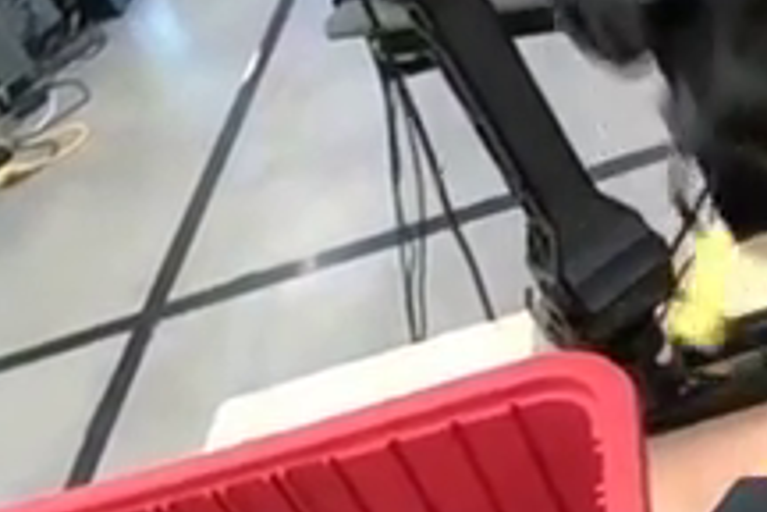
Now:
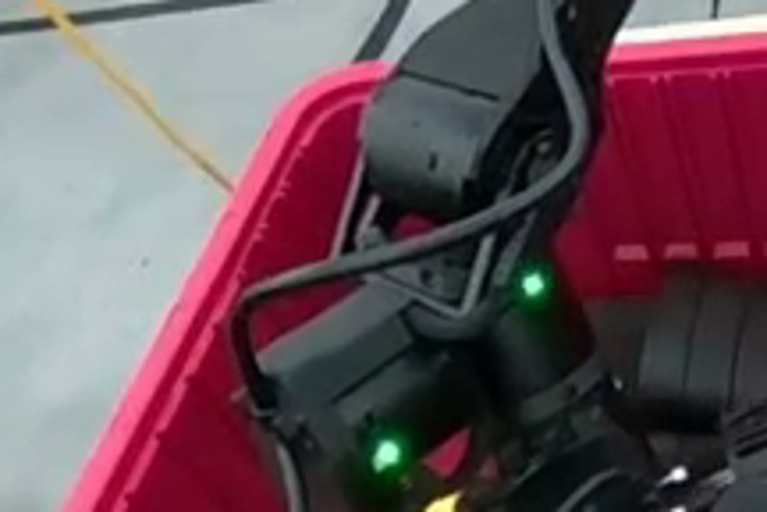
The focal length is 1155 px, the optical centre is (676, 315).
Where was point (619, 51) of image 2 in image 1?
[175, 471]
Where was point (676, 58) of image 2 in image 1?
[227, 469]
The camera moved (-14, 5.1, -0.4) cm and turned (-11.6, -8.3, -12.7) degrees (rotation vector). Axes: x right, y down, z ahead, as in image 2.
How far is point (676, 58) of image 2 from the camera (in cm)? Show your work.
Match in image 1: (227, 469)
Lens distortion: small
Without the rotation = (227, 469) rotated by (11.6, 8.3, 12.7) degrees = (413, 154)
Parallax in x = 413 − 676 = -263 px
Pixels from centre = 413 − 676 = -263 px
Depth = (focal length × move right − pixels from centre × move ahead) / parallax = (1155 × (-14) − (-263) × (-0.4)) / (-263) = (-16170 − 105.2) / (-263) = -16275.2 / (-263) = 61.9 cm
